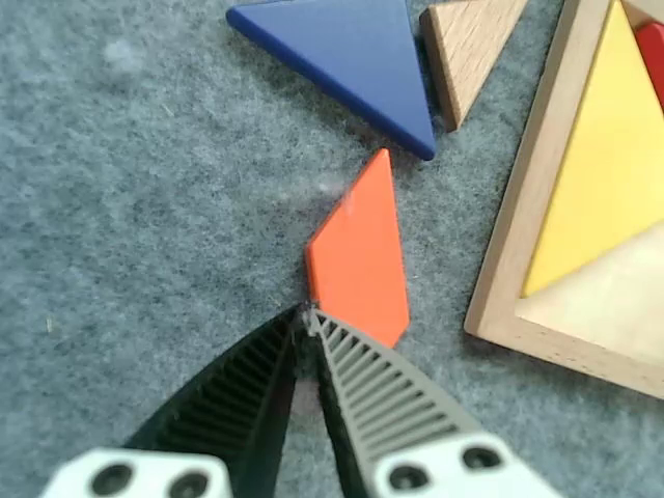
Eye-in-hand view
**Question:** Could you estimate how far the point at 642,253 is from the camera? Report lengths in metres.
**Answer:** 0.150m

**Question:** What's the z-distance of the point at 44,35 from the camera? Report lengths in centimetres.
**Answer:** 10.9cm

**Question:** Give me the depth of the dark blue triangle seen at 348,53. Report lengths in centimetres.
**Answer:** 11.9cm

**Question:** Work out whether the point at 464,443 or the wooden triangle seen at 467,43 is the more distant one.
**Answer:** the wooden triangle seen at 467,43

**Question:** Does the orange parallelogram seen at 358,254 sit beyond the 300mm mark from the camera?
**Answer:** no

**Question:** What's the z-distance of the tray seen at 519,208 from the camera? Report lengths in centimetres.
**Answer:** 13.4cm

